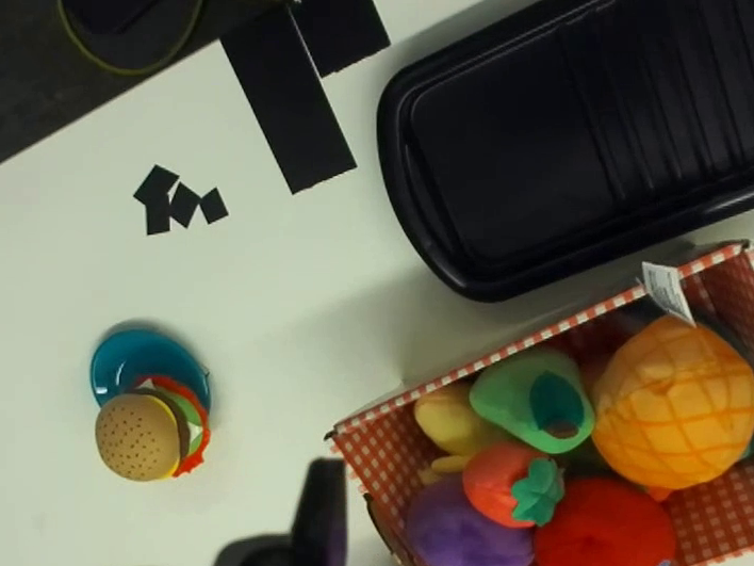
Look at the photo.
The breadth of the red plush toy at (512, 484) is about 5.4cm.
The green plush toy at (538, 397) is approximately 6.7cm in width.
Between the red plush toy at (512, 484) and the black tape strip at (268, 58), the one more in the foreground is the red plush toy.
